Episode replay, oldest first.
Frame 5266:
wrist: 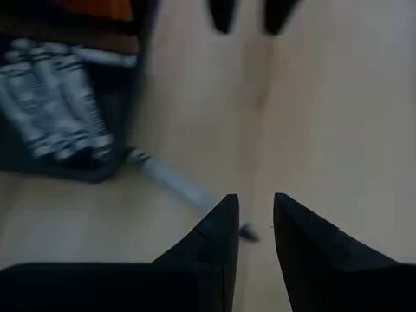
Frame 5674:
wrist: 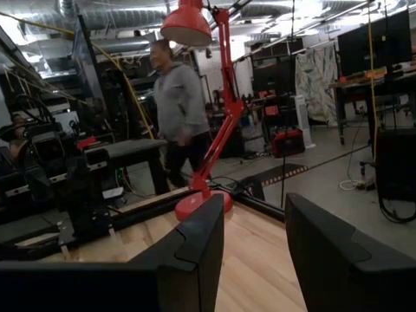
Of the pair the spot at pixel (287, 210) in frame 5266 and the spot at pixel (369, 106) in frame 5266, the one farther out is the spot at pixel (369, 106) in frame 5266.
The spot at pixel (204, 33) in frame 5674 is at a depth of 65.2 centimetres.
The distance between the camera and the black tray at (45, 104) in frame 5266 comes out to 17.4 centimetres.
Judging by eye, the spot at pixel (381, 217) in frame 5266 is 16.6 centimetres from the camera.
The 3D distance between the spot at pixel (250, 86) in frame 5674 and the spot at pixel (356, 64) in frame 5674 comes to 256.5 centimetres.
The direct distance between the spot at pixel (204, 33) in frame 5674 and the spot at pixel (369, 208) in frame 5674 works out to 204.8 centimetres.
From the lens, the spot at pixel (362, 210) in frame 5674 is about 209.9 centimetres away.
